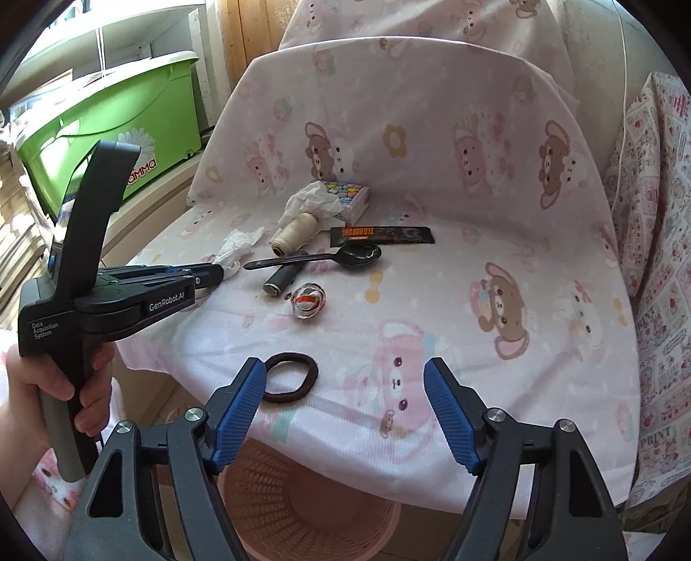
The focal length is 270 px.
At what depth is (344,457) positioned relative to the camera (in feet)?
0.412

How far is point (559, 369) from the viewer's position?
14.1 cm

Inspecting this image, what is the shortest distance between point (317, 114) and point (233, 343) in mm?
248

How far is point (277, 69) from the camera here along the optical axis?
22.0 cm

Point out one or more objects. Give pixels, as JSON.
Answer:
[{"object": "dark hair tie", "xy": [291, 377]}, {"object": "pink mesh basket", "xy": [302, 513]}]

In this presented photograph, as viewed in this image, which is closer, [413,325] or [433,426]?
[433,426]

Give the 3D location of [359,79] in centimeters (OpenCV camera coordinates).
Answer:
(1.4, -20.9, 20.0)

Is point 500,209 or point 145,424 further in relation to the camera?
point 145,424

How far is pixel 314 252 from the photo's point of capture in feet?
0.801

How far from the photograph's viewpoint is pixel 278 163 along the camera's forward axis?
0.310 meters

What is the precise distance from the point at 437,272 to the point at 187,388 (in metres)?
0.229

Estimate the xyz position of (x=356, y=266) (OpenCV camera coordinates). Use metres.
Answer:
(0.010, -0.021, 0.227)

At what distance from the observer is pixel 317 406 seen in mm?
147

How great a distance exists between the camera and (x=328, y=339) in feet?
0.588

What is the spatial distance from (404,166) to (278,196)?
0.171 meters

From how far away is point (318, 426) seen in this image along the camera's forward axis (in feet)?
0.454

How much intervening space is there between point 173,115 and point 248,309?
537 mm

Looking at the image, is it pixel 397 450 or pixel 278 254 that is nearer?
pixel 397 450
